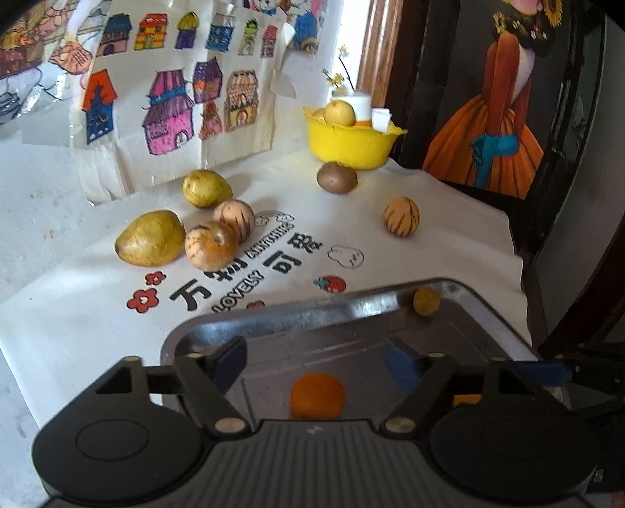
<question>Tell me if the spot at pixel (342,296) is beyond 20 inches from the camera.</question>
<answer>no</answer>
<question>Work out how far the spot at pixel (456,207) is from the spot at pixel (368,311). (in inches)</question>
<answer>14.4 inches</answer>
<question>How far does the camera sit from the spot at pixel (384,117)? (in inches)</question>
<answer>21.1 inches</answer>
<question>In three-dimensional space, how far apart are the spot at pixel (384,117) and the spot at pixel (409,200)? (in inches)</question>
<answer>11.6 inches</answer>
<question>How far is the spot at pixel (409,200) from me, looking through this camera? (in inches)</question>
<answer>14.0 inches</answer>
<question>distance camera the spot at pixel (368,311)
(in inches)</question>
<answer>10.1 inches</answer>
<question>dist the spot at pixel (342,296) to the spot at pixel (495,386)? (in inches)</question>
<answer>7.3 inches</answer>
